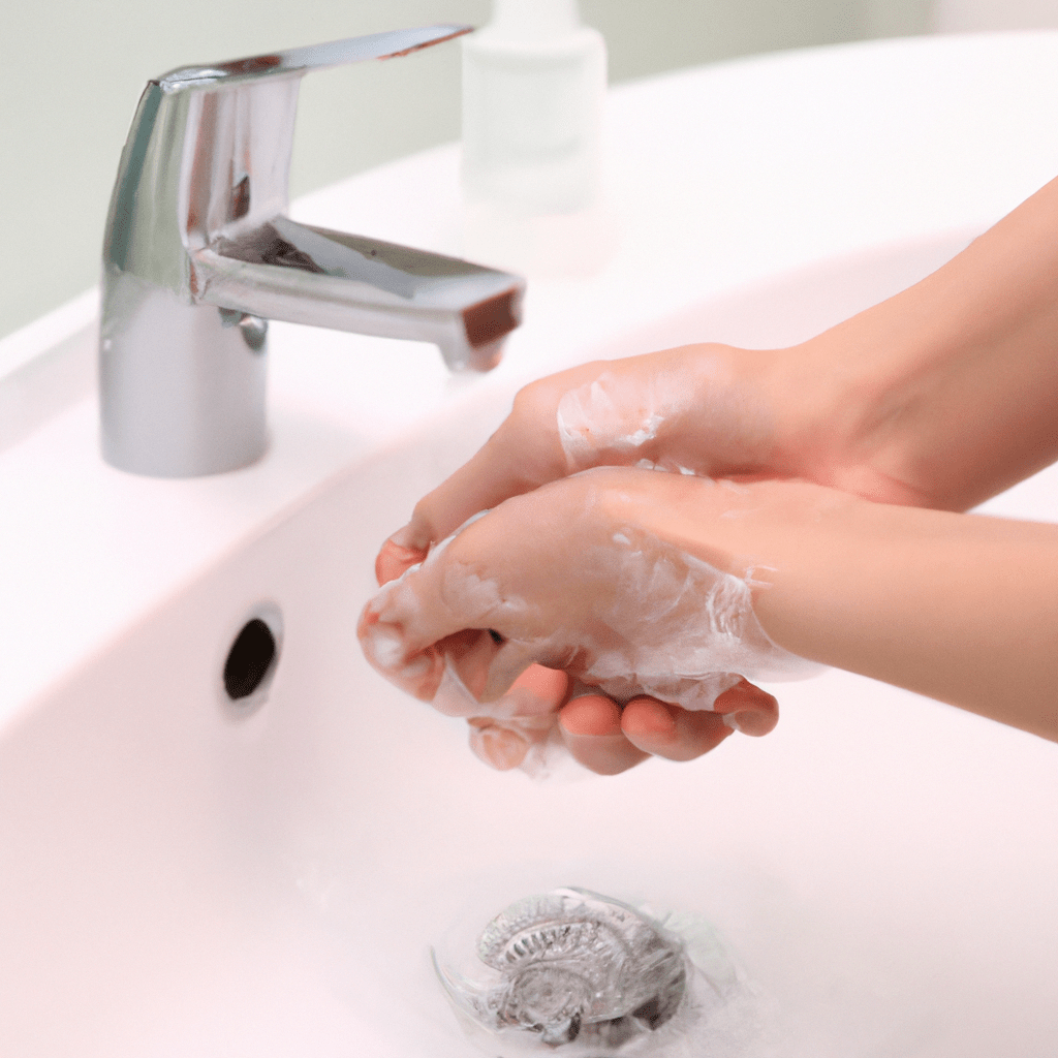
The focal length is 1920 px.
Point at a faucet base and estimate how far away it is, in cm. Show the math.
Location: (180, 383)
Endpoints: (125, 273), (222, 472)
Size in pixels = sqrt((222 - 125)**2 + (472 - 273)**2) = 221 px
Actual size ~ 7.1 cm
Depth = focal length * actual size / size in pixels = 1920 * 7.1 / 221 = 61.7 cm
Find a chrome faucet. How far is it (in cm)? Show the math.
Location: (252, 267)
Endpoints: (128, 470), (395, 32)
Size in pixels = sqrt((395 - 128)**2 + (470 - 32)**2) = 513 px
Actual size ~ 15.7 cm
Depth = focal length * actual size / size in pixels = 1920 * 15.7 / 513 = 58.8 cm
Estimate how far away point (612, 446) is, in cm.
63.2
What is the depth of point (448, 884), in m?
0.651
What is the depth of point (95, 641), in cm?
56.1
